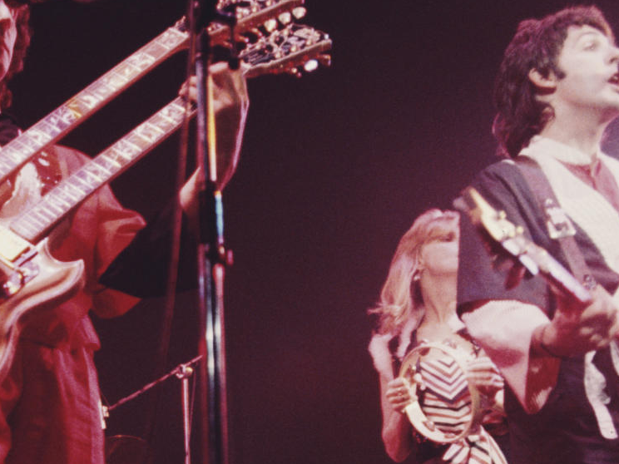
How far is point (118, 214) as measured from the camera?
227 cm

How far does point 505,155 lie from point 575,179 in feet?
1.88

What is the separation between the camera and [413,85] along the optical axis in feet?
18.5

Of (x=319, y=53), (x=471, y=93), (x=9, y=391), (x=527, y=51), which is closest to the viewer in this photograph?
(x=9, y=391)

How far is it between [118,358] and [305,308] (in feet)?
5.36

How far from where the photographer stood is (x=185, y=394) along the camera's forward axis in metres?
5.44

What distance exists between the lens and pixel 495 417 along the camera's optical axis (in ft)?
11.9

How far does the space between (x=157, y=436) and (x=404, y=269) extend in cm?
303

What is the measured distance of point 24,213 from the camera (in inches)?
74.5

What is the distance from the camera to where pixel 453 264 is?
429 cm

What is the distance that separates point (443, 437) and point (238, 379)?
2.93m

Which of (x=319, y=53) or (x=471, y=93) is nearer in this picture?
(x=319, y=53)

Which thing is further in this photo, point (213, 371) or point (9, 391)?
point (9, 391)

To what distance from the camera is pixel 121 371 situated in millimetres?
6037

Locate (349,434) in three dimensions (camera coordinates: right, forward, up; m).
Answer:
(0.31, 5.93, -1.63)

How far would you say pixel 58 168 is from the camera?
2.21 m

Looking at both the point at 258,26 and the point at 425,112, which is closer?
the point at 258,26

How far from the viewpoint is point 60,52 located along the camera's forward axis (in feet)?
17.7

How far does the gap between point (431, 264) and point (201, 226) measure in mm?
3076

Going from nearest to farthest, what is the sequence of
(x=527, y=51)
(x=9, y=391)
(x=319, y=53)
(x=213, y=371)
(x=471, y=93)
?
(x=213, y=371)
(x=9, y=391)
(x=319, y=53)
(x=527, y=51)
(x=471, y=93)

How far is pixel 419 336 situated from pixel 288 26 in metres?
2.34

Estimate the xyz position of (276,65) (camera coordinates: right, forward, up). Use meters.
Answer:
(-0.10, 2.15, 0.50)

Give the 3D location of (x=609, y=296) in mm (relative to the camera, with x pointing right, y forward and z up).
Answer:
(844, 2129, -181)
